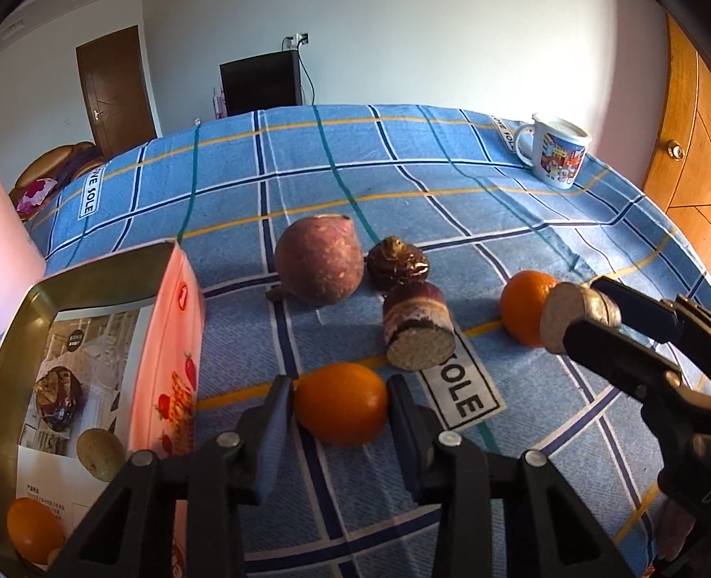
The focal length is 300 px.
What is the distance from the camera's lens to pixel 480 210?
261 mm

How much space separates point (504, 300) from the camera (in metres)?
0.154

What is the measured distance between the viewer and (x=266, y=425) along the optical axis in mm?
81

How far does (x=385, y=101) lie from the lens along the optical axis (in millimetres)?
1195

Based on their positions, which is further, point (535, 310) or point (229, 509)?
point (535, 310)

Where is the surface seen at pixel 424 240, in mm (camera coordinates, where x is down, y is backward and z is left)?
(-37, -220, -53)

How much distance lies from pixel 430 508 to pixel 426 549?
18mm

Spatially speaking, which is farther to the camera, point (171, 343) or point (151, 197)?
point (151, 197)

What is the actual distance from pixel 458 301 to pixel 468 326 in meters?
0.020

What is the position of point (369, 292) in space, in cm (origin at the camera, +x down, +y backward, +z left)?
(0.2, -17.8, -0.9)

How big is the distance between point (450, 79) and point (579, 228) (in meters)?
1.063

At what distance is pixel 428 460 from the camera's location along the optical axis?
7.0 cm

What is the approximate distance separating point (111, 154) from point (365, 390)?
444.2 centimetres

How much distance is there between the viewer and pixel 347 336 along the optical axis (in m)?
0.154

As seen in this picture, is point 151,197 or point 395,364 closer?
point 395,364

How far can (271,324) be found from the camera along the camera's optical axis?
0.159m

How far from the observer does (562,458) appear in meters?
0.101
